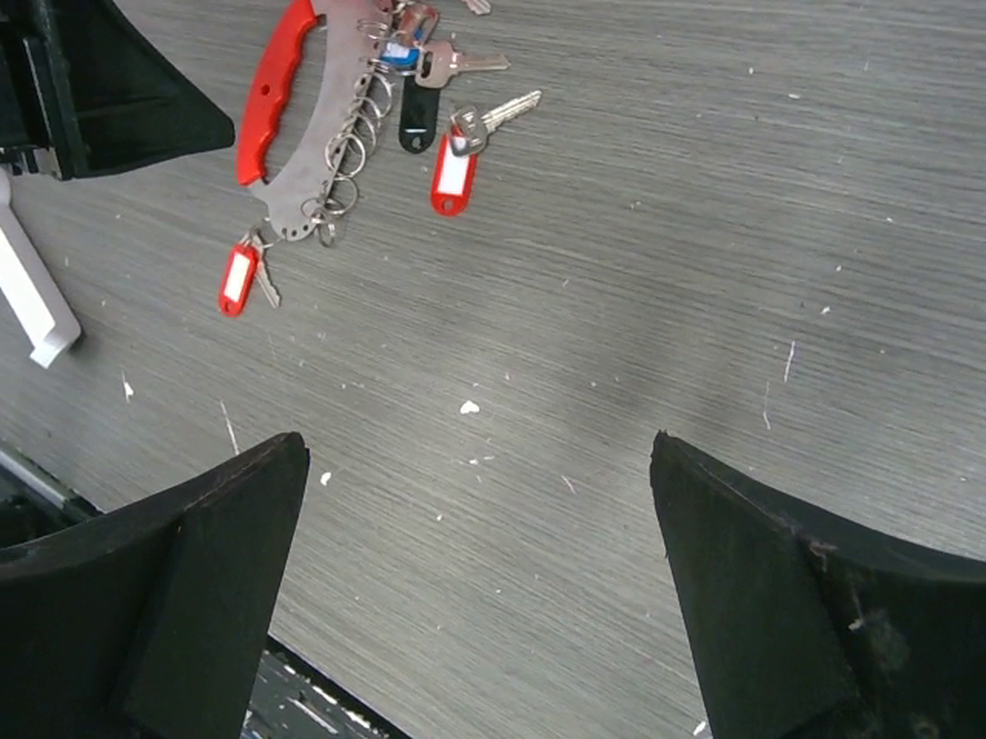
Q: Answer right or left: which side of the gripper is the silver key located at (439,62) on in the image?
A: left
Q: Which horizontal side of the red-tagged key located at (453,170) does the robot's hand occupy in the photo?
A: right
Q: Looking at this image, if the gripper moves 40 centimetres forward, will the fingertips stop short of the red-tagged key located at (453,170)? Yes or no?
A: no
